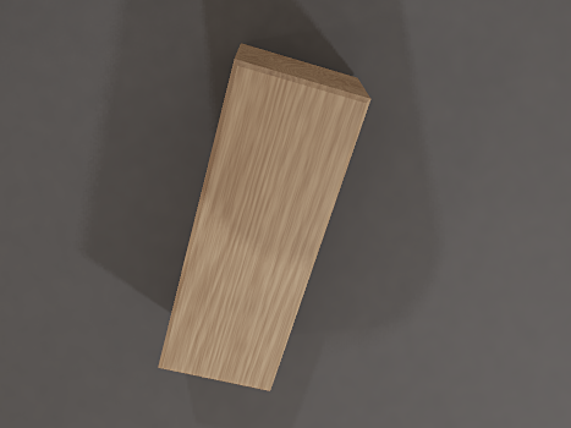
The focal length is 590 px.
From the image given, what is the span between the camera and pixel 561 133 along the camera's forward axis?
0.23 metres

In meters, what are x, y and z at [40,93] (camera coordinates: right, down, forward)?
(-0.091, -0.045, 0.221)

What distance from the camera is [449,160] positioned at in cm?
23.3

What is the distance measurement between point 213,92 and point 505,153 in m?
0.12

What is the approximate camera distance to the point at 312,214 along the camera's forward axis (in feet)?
0.66

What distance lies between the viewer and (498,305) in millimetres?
261

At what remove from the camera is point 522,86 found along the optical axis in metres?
0.22

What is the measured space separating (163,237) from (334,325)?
8.5cm

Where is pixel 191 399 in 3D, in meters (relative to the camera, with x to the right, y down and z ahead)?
(-0.044, 0.088, 0.280)

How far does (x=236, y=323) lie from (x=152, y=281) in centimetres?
5.4

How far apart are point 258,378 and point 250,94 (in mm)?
110

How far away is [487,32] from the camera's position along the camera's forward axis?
0.21 meters

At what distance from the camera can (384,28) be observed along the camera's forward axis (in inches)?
8.36

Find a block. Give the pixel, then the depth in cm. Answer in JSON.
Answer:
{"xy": [262, 215], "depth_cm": 20.1}

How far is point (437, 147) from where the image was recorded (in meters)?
0.23
